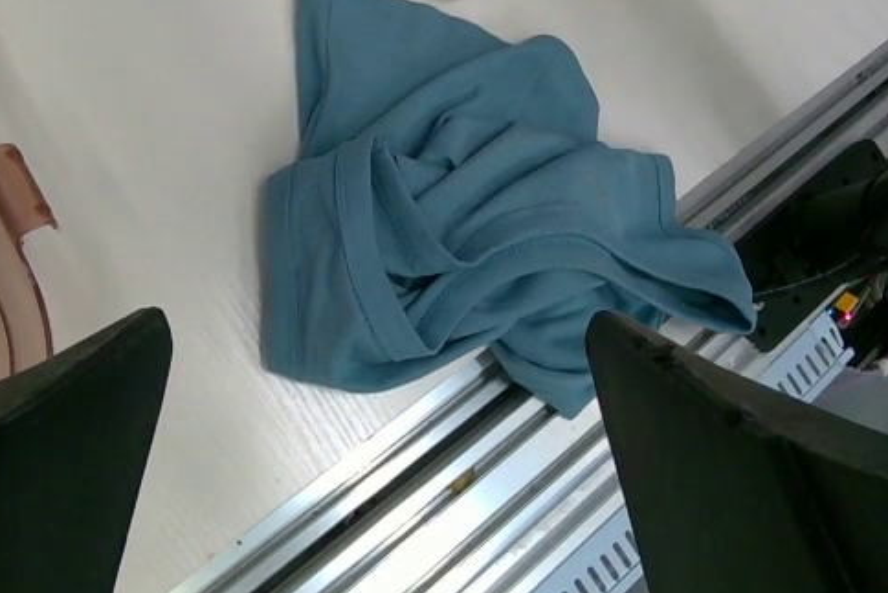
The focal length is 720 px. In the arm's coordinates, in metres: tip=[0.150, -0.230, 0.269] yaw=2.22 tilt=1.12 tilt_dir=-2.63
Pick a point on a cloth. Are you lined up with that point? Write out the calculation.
Cloth: pixel (454, 212)
Going straight down, the gripper lands at: (251, 375)
Offset right in the picture ≈ 0.104 m
Offset up in the picture ≈ 0.093 m
Picture right, in the arm's axes = (cos(yaw), sin(yaw)) = (cos(2.22), sin(2.22)) = (-0.605, 0.797)
Picture up, in the arm's axes = (-sin(yaw), cos(yaw)) = (-0.797, -0.605)
Move = offset right · picture right + offset up · picture up = 0.104 · (-0.605, 0.797) + 0.093 · (-0.797, -0.605) = (-0.137, 0.027) m
Target = tip + move = (0.150, -0.230) + (-0.137, 0.027) = (0.013, -0.203) m
Distance to move = √((-0.137)² + 0.027²) = 0.140 m
Lined up (within 0.02 m)? 0.140 ≥ 0.02, so no
